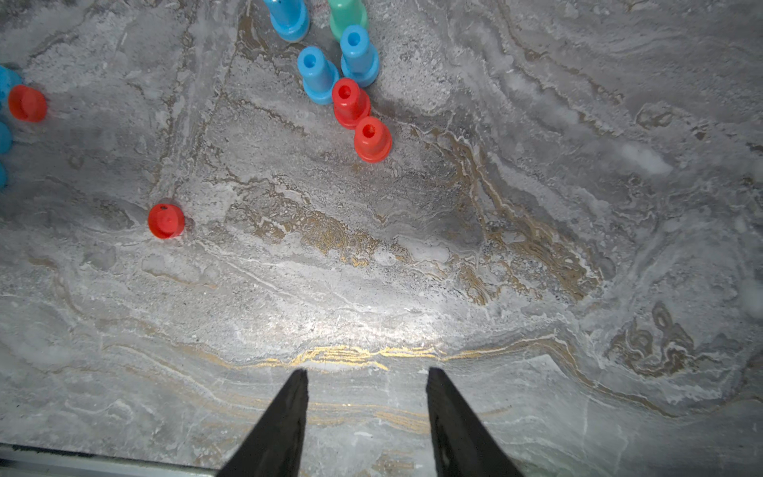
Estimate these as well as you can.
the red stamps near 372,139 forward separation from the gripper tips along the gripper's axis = 104 mm.
